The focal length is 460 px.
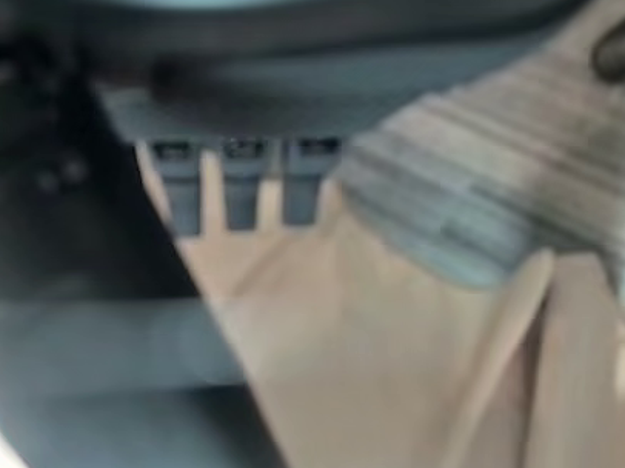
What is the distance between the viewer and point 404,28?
0.071 meters

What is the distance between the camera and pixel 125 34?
0.050 metres

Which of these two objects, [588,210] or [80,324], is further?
[588,210]

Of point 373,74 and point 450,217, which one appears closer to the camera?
point 373,74

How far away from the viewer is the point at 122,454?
2.97 inches

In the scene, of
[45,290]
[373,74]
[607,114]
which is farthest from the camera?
[607,114]

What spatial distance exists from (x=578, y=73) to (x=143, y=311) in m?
0.624

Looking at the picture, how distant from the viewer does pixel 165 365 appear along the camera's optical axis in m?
0.071

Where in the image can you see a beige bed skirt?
[397,373]

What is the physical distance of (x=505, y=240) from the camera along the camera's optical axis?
671 mm

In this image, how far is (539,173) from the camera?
0.624m

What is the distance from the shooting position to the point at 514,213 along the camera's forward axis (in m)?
0.654

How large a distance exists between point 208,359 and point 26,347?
29 mm

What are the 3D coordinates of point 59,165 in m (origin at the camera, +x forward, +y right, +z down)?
(0.057, -0.033, -0.009)

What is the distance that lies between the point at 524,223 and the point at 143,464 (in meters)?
0.650

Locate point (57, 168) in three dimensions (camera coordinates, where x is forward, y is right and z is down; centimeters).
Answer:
(5.7, -3.3, -0.9)

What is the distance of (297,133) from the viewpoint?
0.092 metres

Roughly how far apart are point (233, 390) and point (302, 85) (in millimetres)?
58
